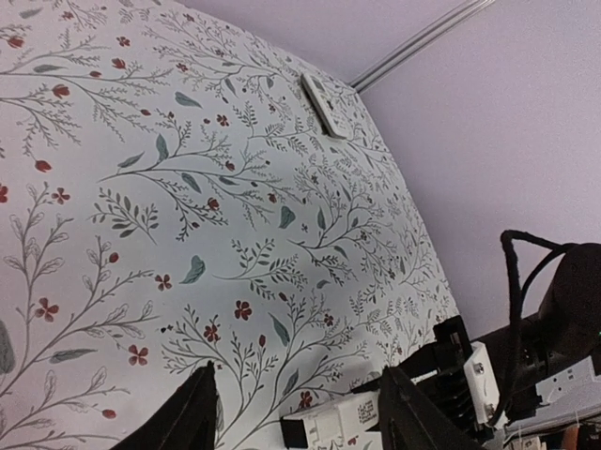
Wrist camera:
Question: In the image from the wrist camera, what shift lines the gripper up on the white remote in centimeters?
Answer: 5.9 cm to the right; 1.2 cm up

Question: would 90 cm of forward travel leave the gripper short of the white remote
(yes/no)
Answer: no

